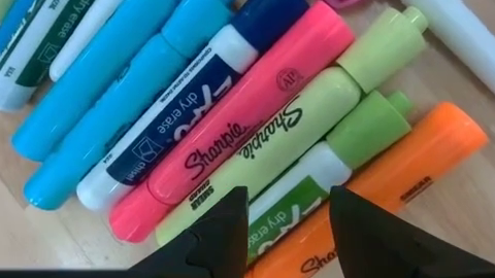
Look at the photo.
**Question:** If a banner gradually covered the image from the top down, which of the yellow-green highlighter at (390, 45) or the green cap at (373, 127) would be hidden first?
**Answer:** the yellow-green highlighter

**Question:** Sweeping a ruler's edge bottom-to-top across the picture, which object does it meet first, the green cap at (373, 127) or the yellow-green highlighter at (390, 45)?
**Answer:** the green cap

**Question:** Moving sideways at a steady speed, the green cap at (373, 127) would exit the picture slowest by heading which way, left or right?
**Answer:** left

